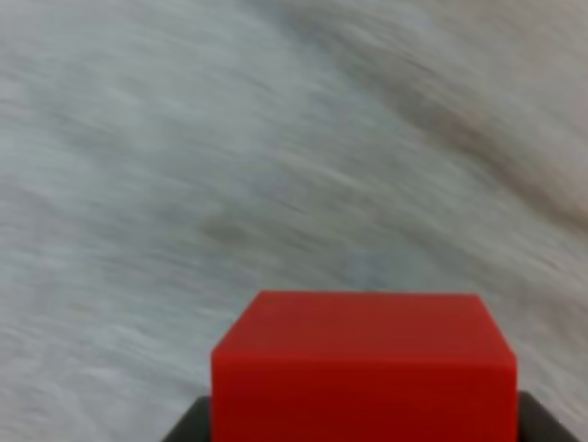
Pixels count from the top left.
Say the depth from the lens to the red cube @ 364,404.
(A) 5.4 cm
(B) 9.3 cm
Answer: B
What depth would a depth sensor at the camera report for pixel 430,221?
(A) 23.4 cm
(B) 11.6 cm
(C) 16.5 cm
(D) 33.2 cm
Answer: A
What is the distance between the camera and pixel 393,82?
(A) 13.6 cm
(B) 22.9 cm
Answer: B
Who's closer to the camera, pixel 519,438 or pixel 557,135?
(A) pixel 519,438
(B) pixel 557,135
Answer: A
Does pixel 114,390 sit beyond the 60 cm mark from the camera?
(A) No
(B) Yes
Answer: A
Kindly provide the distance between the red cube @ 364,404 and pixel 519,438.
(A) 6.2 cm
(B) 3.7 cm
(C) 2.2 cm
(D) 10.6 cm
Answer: C
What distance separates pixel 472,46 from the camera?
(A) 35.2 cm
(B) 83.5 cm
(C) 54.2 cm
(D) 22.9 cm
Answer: D
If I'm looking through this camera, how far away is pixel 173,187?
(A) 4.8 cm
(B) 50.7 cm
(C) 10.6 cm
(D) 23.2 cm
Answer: D
